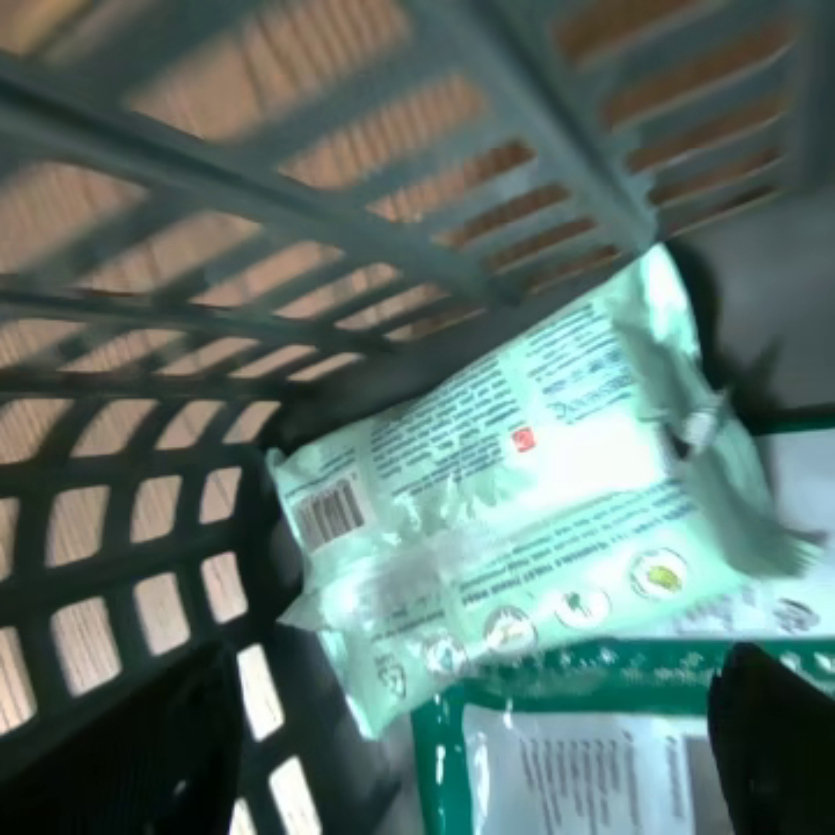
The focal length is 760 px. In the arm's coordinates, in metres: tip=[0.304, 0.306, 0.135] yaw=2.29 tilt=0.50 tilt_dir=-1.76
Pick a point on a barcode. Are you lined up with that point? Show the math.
Barcode: pixel (332, 518)
Spot straight below the gripper: (577, 545)
Error right in the picture ≈ -0.063 m
Error up in the picture ≈ 0.001 m
Picture right, in the arm's axes = (cos(yaw), sin(yaw)) = (cos(2.29), sin(2.29)) = (-0.659, 0.752)
Picture up, in the arm's axes = (-sin(yaw), cos(yaw)) = (-0.752, -0.659)
Move = error right × picture right + error up × picture up = -0.063 × (-0.659, 0.752) + 0.001 × (-0.752, -0.659) = (0.041, -0.048) m
Goal = tip + move = (0.304, 0.306) + (0.041, -0.048) = (0.345, 0.258) m
Length of the move = √(0.041² + (-0.048)²) = 0.063 m
Lined up (within 0.02 m)? 0.063 ≥ 0.02, so no
